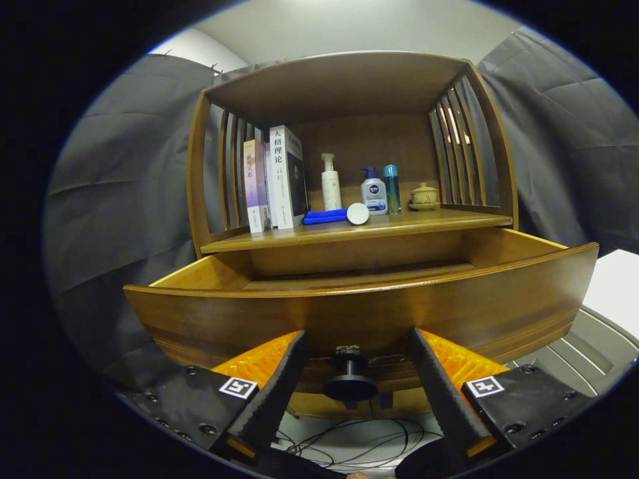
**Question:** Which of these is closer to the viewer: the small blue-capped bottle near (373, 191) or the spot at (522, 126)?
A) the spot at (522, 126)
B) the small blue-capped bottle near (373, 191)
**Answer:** B) the small blue-capped bottle near (373, 191)

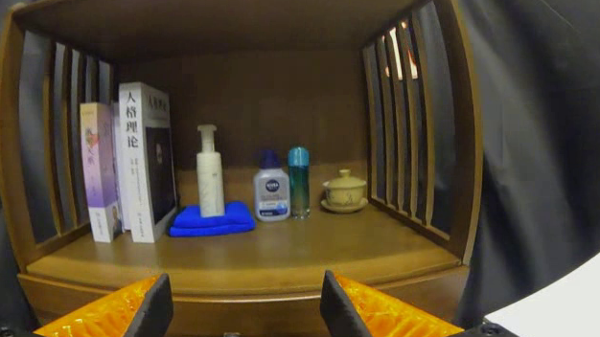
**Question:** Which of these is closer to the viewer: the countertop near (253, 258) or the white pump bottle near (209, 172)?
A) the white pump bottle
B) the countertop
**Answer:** B) the countertop

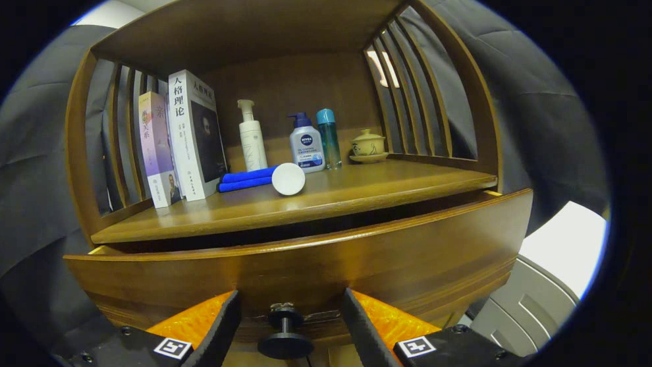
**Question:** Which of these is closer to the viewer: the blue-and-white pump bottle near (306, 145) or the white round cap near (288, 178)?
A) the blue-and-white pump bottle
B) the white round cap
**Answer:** B) the white round cap

